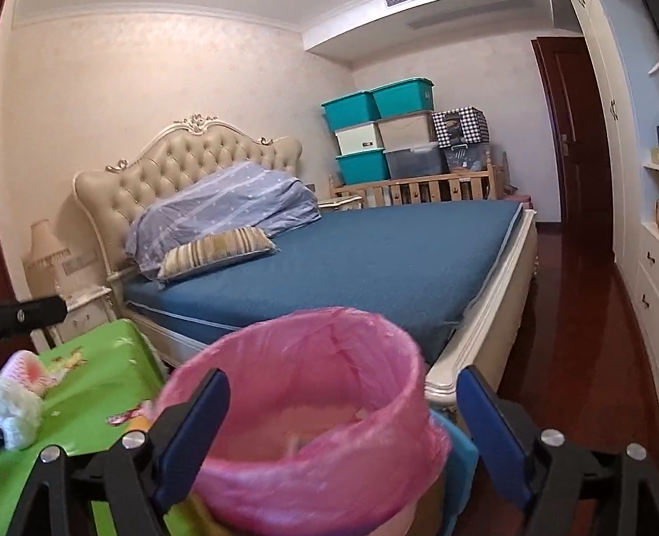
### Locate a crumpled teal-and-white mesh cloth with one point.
Not found.

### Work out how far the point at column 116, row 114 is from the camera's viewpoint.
Approximately 6.0 feet.

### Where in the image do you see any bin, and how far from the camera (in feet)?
column 308, row 415, 1.2 feet

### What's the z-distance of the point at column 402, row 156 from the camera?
Approximately 10.0 feet.

